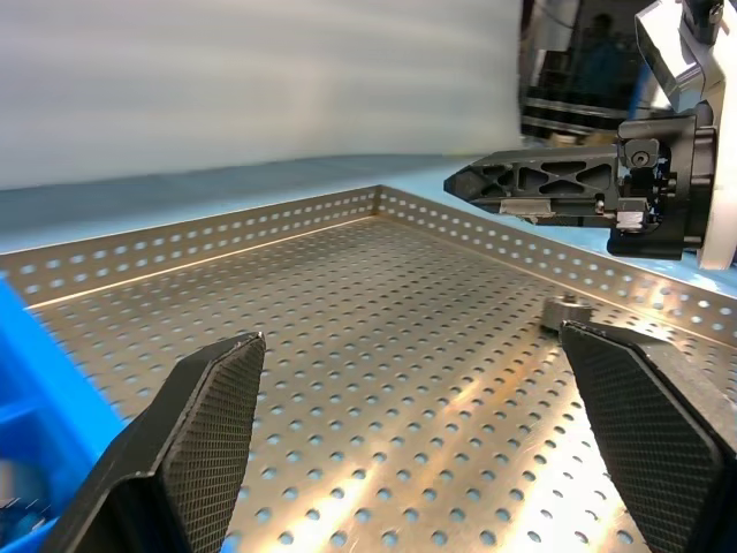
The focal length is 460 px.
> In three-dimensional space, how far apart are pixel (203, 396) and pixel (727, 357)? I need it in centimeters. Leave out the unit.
41.5
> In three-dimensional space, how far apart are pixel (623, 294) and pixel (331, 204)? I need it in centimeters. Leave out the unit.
30.5
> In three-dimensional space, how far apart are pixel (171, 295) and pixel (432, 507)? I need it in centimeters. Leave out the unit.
23.8
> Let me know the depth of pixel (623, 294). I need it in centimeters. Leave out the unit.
41.2
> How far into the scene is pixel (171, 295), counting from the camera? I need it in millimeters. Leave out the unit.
333
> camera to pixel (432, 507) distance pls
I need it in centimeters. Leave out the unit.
20.2
